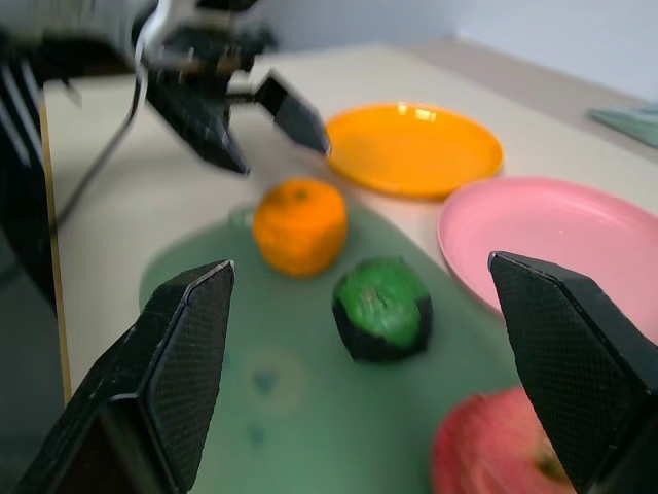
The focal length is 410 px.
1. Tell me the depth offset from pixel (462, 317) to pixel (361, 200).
The distance from the camera to pixel (361, 200) exceeds that to pixel (462, 317) by 10.9 centimeters.
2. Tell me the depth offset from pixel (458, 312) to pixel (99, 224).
The distance from the camera to pixel (99, 224) exceeds that to pixel (458, 312) by 6.9 centimeters.
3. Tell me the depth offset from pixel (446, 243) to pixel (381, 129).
The distance from the camera to pixel (381, 129) exceeds that to pixel (446, 243) by 17.4 centimeters.
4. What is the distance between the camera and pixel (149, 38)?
Pixel (149, 38) appears at a camera distance of 22.5 centimeters.
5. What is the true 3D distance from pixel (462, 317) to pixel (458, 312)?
Going straight from pixel (462, 317) to pixel (458, 312) covers 0.5 centimeters.
